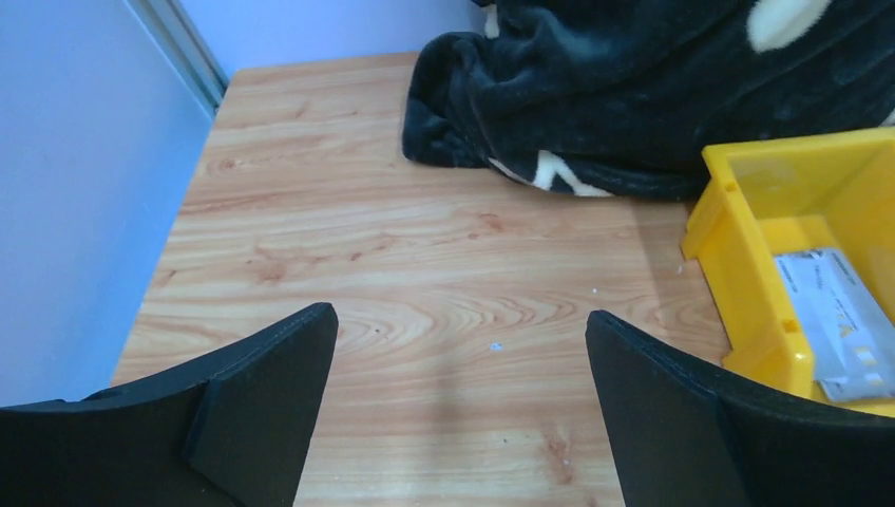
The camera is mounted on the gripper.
* **the yellow bin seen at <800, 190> depth along approach from the jaw tips (centimetres):** 15.8
* **measured depth of the stitched black cover seen at <586, 102> (centimetres):** 28.4
* **left or right from the jaws to the stitched black cover seen at <586, 102>:** right
